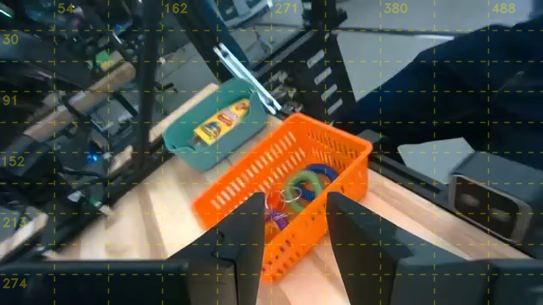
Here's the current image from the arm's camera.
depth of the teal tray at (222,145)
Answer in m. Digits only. 0.399
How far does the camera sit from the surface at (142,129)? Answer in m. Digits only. 0.457
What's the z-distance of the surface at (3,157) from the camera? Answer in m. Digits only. 0.374
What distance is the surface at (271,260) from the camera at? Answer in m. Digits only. 0.216
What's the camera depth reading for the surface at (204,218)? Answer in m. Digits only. 0.273
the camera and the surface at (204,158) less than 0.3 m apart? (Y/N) N.
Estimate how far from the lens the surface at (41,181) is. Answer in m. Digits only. 0.419
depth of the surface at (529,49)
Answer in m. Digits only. 0.478
